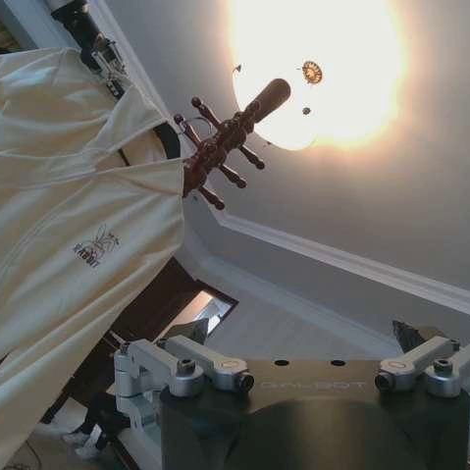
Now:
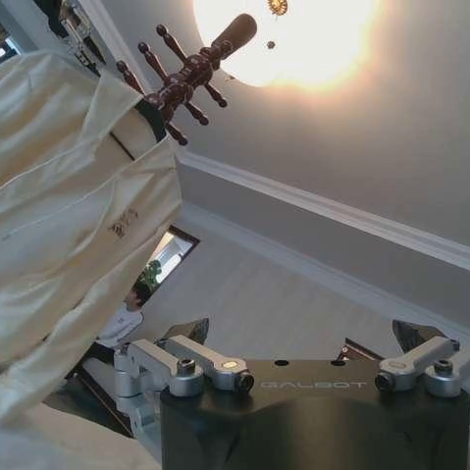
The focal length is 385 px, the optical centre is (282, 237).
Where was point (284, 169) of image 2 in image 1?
[322, 229]
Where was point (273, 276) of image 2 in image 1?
[313, 339]
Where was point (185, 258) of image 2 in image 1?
[224, 319]
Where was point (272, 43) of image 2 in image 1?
[307, 109]
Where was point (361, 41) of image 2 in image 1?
[396, 103]
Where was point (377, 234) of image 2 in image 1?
[422, 295]
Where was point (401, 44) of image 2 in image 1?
[438, 103]
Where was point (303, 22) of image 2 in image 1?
[337, 88]
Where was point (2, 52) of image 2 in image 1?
hidden
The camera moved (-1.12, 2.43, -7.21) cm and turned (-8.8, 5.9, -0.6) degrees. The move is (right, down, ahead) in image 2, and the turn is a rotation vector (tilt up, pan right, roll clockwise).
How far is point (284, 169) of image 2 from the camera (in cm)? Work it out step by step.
In image 1: (322, 229)
Lens distortion: small
Without the rotation = (322, 229) rotated by (8.8, -5.9, 0.6) degrees = (283, 170)
Shift in x = 283 − 284 = -1 px, too small to triangulate
Estimated depth ≈ 335.2 cm
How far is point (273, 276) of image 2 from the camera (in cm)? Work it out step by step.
In image 1: (313, 339)
Lens distortion: small
Without the rotation = (313, 339) rotated by (8.8, -5.9, 0.6) degrees = (272, 278)
Shift in y = 278 − 276 = 2 px, too small to triangulate
Estimated depth ≈ 426.3 cm
